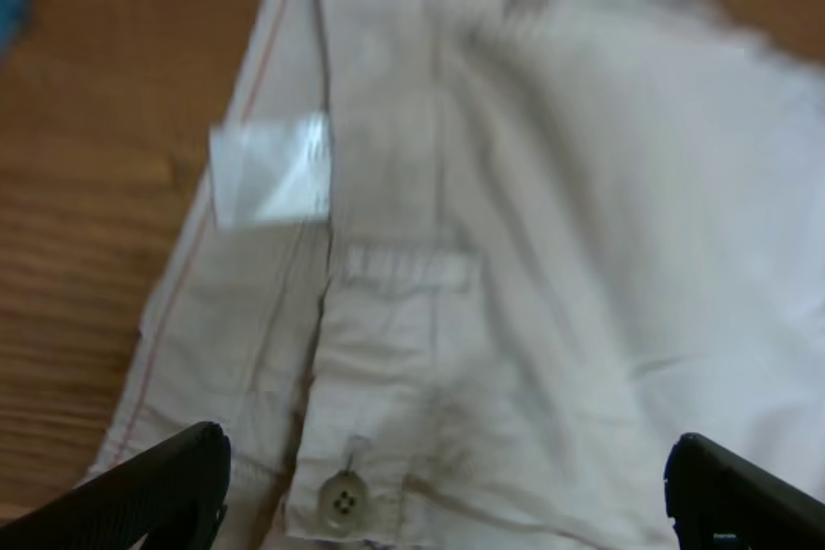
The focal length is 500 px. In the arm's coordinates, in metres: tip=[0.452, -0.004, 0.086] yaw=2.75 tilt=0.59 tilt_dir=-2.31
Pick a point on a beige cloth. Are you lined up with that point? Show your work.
Beige cloth: at (592, 283)
Where the gripper would land: (392, 387)
Gap right in the image ≈ 0.083 m
Gap up in the image ≈ 0.043 m
Image right, in the arm's axes = (cos(yaw), sin(yaw)) = (cos(2.75), sin(2.75)) = (-0.924, 0.382)
Image up, in the arm's axes = (-sin(yaw), cos(yaw)) = (-0.382, -0.924)
Move = gap right × image right + gap up × image up = 0.083 × (-0.924, 0.382) + 0.043 × (-0.382, -0.924) = (-0.093, -0.008) m
Goal = tip + move = (0.452, -0.004) + (-0.093, -0.008) = (0.359, -0.012) m
Length of the move = √((-0.093)² + (-0.008)²) = 0.093 m
Lined up (within 0.02 m)? 0.093 ≥ 0.02, so no
